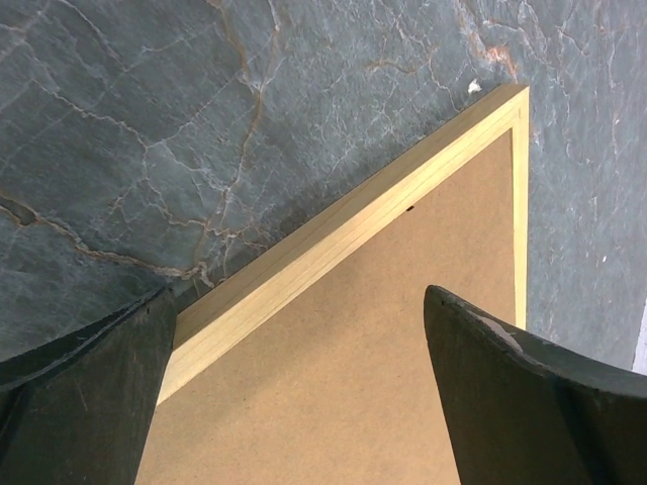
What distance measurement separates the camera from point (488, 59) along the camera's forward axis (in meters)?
0.22

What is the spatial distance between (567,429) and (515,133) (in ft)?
0.65

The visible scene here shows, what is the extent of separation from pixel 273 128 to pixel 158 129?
0.136ft

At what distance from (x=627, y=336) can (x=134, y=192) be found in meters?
0.73

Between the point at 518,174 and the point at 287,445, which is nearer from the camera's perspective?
the point at 287,445

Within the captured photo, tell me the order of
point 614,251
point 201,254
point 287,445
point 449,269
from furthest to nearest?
point 614,251 > point 449,269 > point 287,445 > point 201,254

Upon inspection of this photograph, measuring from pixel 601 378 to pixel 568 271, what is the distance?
0.36 metres

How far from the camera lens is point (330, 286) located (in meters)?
0.18

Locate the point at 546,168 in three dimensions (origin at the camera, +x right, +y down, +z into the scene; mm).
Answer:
(150, -50, 302)

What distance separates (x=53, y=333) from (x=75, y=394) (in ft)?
0.18

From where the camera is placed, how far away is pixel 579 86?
0.29 meters

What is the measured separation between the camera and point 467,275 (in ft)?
0.85

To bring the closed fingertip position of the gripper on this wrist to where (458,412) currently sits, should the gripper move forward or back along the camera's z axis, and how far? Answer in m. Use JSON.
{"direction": "back", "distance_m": 0.031}

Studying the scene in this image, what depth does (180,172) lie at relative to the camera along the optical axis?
13.7 centimetres

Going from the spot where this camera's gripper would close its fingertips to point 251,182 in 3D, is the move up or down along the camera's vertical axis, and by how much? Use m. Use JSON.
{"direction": "up", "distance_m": 0.041}

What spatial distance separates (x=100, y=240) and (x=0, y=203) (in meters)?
0.03

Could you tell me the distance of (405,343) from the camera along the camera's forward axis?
9.48 inches

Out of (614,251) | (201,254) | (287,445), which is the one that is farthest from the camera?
(614,251)

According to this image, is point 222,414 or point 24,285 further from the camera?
point 222,414

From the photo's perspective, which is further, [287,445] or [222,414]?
[287,445]

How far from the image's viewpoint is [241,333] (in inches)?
6.22

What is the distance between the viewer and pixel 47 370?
0.08m

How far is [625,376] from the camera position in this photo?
7.9 cm

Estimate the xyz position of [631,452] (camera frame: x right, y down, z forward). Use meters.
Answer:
(0.040, 0.027, 0.058)

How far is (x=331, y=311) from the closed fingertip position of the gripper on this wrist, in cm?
4.6

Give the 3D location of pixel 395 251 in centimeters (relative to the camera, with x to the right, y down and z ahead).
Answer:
(3.3, 0.4, 20.5)

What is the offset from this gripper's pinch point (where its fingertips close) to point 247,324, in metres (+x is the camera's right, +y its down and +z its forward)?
(-0.018, 0.011, 0.010)
